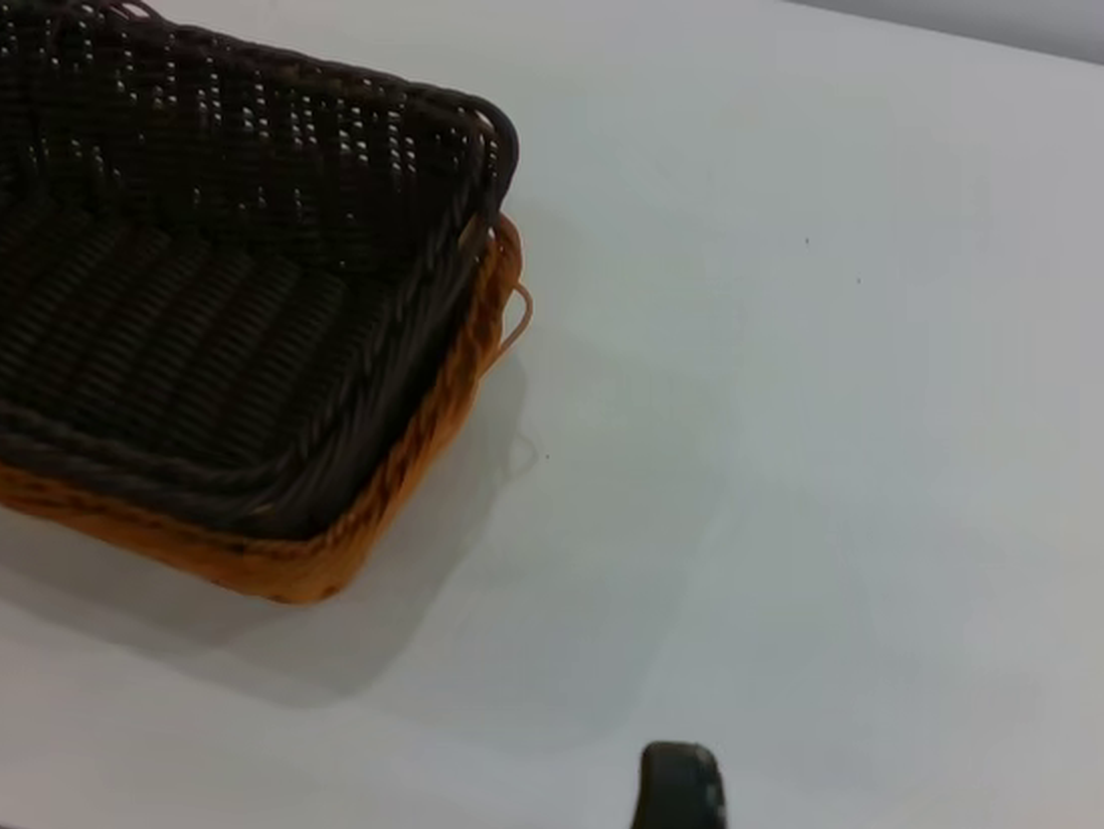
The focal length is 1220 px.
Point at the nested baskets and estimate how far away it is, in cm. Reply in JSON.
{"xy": [186, 324], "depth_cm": 54.4}
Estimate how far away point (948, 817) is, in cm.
48.6
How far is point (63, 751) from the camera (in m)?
0.484
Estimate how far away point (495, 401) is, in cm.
58.3
